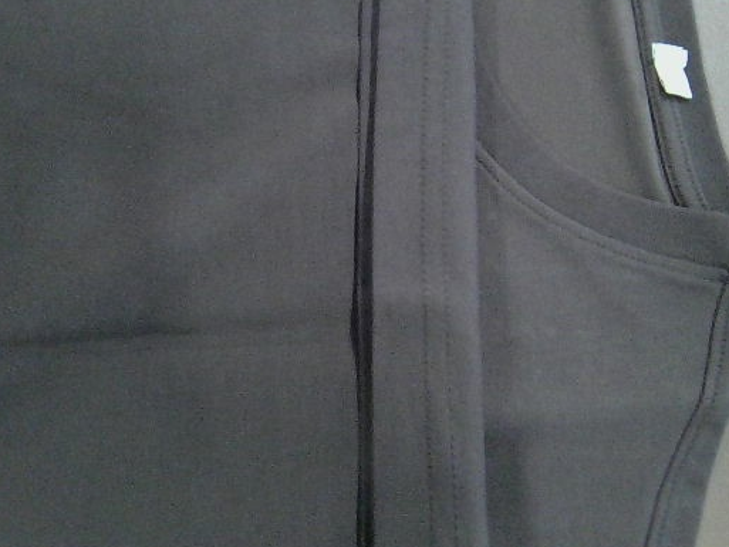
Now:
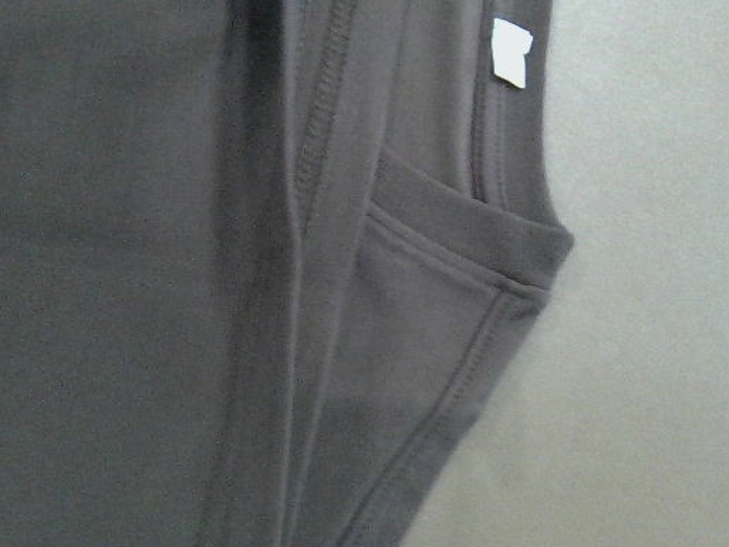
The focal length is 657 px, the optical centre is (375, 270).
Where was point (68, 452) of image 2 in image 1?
[408, 498]
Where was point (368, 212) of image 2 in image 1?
[592, 239]
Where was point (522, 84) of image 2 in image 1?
[689, 95]
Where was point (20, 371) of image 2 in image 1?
[354, 437]
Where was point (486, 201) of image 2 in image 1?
[688, 205]
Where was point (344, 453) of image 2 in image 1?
[629, 457]
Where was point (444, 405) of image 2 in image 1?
[703, 396]
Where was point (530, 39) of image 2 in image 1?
[685, 53]
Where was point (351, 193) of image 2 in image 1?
[573, 226]
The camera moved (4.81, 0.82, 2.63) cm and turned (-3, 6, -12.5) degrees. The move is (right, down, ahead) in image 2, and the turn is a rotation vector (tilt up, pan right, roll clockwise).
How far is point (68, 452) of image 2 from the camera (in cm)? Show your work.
Match in image 1: (408, 498)
Lens distortion: small
With the camera's turn undone = (408, 498) rotated by (3, -6, 12.5) degrees = (294, 455)
Parallax in x = 294 - 68 = 226 px
Pixels from centre = 294 - 375 = -81 px
Depth = (focal length * move right - pixels from centre * move ahead) / parallax = (657 * 4.81 - (-81) * 2.63) / 226 = (3160.17 - (-213.03)) / 226 = 3373.2 / 226 = 14.9 cm
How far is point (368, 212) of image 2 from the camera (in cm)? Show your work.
Match in image 1: (592, 239)
Lens distortion: small
With the camera's turn undone = (592, 239) rotated by (3, -6, 12.5) degrees = (524, 245)
Parallax in x = 524 - 368 = 156 px
Pixels from centre = 524 - 375 = 149 px
Depth = (focal length * move right - pixels from centre * move ahead) / parallax = (657 * 4.81 - 149 * 2.63) / 156 = (3160.17 - 391.87) / 156 = 2768.3 / 156 = 17.7 cm
